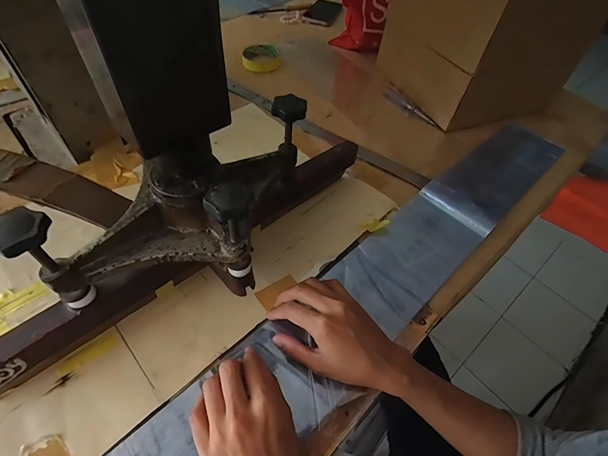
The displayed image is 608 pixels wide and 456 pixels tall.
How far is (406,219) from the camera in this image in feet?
1.420

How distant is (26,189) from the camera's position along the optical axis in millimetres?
289

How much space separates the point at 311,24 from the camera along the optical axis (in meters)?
0.855

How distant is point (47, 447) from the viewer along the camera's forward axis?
0.867 feet

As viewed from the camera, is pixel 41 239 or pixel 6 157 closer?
pixel 41 239

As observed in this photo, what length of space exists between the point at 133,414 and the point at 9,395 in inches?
4.47

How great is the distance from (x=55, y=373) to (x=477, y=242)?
0.488m

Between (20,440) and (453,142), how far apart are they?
67.3 cm

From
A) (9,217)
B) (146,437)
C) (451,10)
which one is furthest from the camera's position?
(451,10)

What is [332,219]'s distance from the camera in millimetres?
442

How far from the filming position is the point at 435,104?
1.883ft

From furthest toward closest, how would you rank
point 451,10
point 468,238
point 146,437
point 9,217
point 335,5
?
point 335,5 > point 451,10 > point 468,238 > point 146,437 > point 9,217

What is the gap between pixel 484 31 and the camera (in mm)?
474

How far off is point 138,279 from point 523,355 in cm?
147.6

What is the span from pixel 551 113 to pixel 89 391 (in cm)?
80.2

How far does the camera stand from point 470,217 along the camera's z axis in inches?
16.92

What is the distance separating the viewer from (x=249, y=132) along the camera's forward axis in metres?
0.527

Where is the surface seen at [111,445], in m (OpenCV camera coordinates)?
(-0.161, 0.182, 0.268)

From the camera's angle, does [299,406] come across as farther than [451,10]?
No

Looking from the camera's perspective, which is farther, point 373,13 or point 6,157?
point 373,13

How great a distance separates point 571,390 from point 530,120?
0.940m

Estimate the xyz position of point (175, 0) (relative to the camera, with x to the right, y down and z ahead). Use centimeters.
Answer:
(-7.2, -12.7, 17.7)

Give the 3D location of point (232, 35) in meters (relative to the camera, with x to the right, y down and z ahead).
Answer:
(-0.175, -0.474, 0.786)
